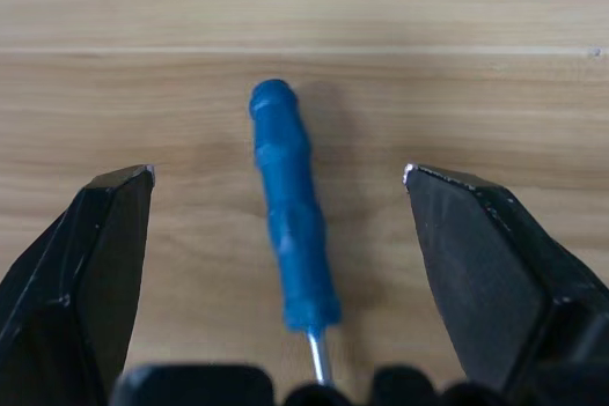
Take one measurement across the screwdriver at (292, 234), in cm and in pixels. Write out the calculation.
True size ~ 1.7 cm
Endpoints: (270, 238), (326, 228)
Size in pixels = sqrt((326 - 270)**2 + (238 - 228)**2) = 57 px
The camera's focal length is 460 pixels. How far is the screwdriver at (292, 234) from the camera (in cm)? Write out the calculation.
Distance = focal length * true size / size in pixels = 460 * 1.7 / 57 = 13.7 cm
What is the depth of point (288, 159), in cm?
13.9
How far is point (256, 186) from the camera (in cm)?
15.0
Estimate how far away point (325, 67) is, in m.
0.167
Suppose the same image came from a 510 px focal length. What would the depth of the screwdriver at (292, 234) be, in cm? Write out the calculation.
Distance = focal length * true size / size in pixels = 510 * 1.7 / 57 = 15.2 cm
